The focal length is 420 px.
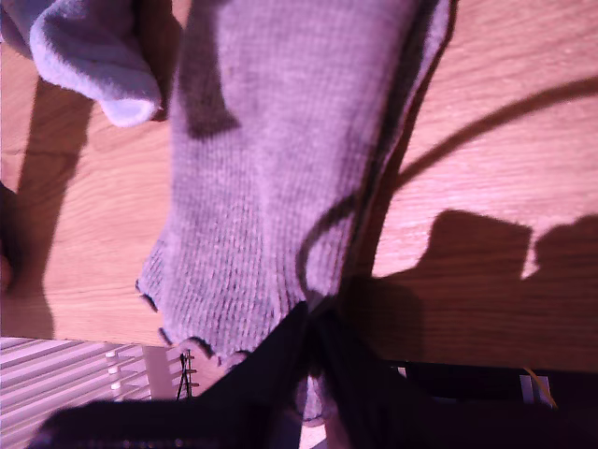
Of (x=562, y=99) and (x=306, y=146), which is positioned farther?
(x=306, y=146)

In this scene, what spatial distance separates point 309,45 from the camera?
12.2 centimetres

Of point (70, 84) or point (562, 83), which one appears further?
point (70, 84)

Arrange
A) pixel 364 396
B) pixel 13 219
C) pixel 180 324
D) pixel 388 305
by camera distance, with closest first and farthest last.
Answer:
pixel 364 396 < pixel 388 305 < pixel 180 324 < pixel 13 219

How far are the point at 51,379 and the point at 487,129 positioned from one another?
1233 millimetres

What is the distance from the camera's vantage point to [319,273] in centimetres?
12.4

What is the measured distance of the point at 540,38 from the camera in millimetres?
96

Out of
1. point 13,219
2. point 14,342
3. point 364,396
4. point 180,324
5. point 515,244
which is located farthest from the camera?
point 14,342

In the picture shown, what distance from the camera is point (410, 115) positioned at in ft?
0.376

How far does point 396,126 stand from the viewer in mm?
115

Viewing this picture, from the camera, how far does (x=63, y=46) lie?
0.136 metres

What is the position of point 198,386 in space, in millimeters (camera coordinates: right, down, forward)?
(-358, 536, 1425)

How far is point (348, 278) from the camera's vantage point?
5.03 inches

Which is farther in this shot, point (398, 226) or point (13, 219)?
point (13, 219)

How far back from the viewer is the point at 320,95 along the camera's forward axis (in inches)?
4.82

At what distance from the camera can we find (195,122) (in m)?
0.151

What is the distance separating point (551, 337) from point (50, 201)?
0.247 metres

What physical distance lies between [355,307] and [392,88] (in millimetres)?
65

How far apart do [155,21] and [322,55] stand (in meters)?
0.090

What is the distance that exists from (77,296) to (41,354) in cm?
101.4

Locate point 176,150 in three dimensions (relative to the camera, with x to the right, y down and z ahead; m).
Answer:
(-0.048, -0.029, 0.158)

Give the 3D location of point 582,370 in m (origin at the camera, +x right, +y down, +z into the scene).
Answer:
(0.064, 0.033, 0.098)

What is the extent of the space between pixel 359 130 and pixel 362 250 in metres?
0.035
